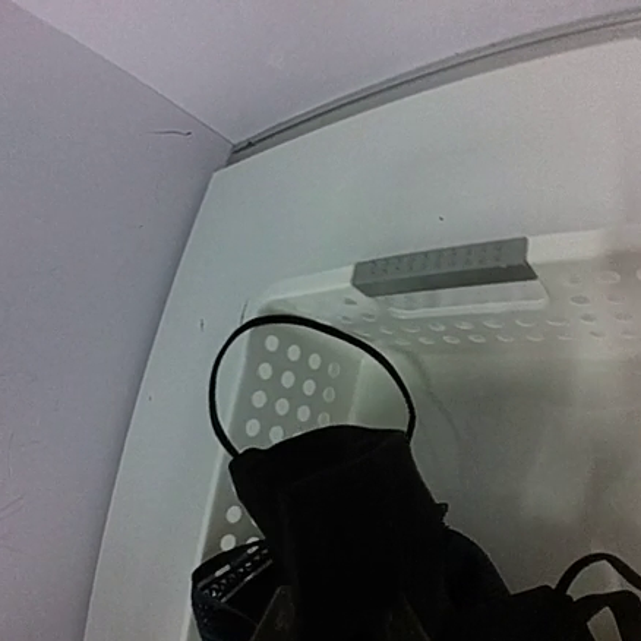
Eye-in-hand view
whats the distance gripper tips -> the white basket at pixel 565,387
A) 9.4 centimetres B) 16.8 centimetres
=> B
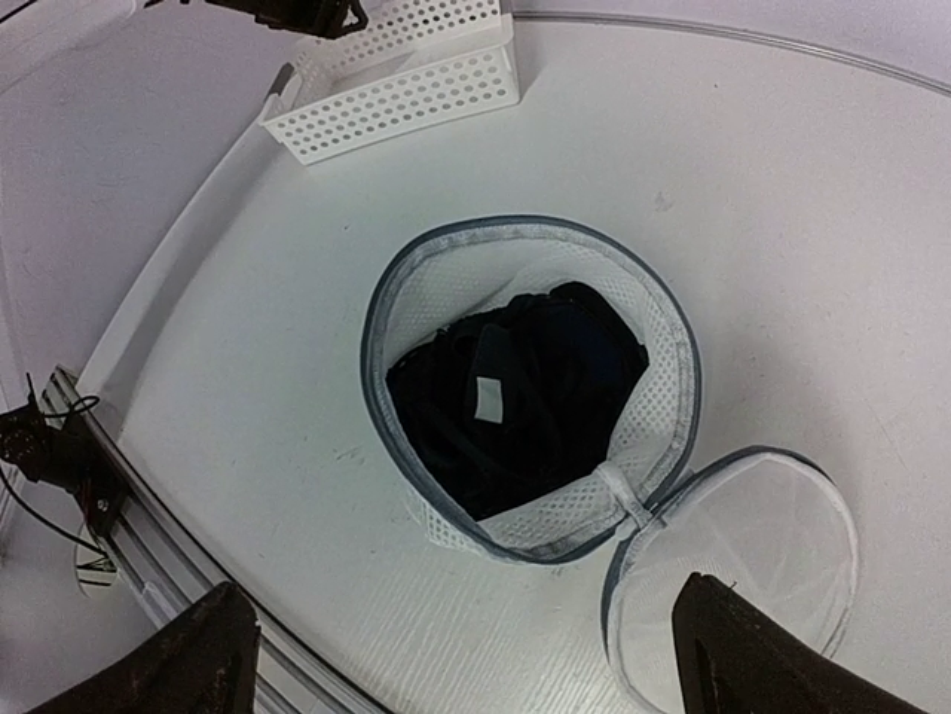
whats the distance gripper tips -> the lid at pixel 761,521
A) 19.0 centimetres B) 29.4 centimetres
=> A
